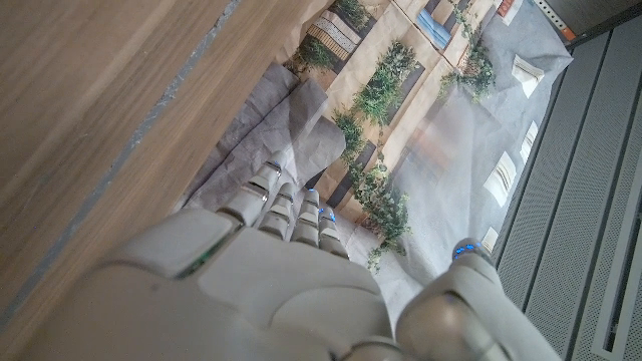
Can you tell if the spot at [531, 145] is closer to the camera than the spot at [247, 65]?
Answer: No.
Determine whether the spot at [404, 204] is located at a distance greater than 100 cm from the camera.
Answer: No.
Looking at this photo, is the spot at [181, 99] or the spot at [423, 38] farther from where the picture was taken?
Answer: The spot at [423, 38].
